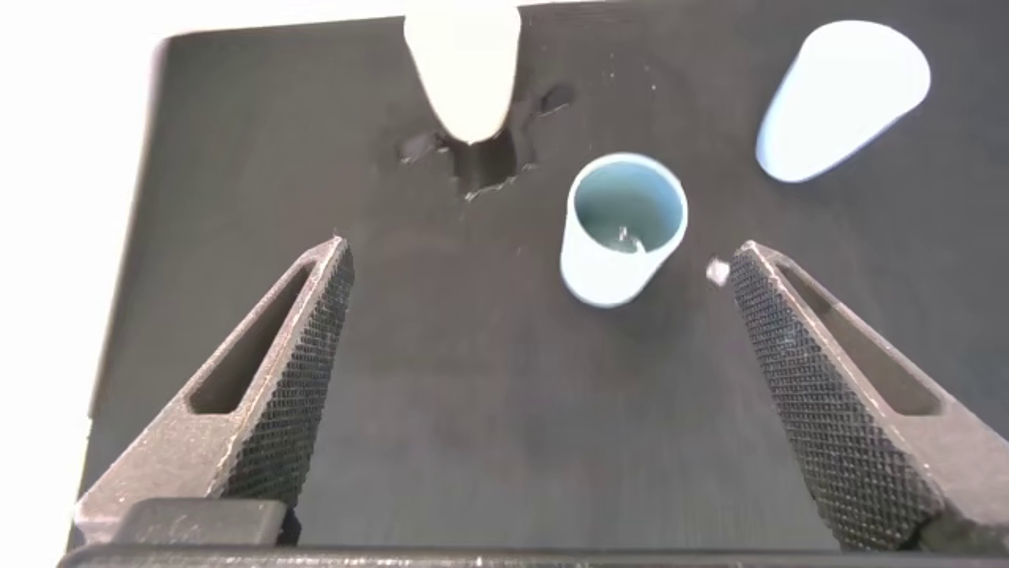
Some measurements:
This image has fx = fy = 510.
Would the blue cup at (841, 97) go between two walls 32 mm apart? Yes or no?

No

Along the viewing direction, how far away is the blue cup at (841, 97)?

Approximately 324 mm

